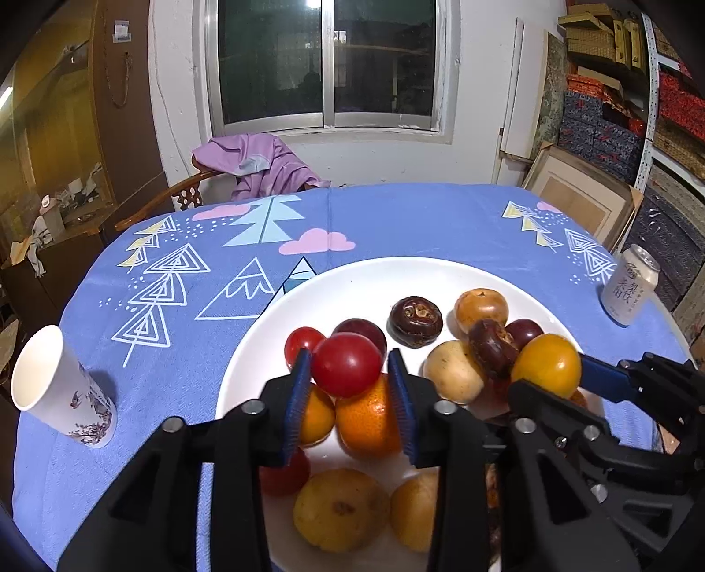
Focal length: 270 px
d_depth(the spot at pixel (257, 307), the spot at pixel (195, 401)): 0.074 metres
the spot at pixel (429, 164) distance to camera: 1.178 metres
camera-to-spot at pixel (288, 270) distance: 0.277 metres
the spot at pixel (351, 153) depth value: 1.121 metres
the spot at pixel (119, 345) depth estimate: 0.194 metres
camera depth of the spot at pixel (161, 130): 0.843 metres
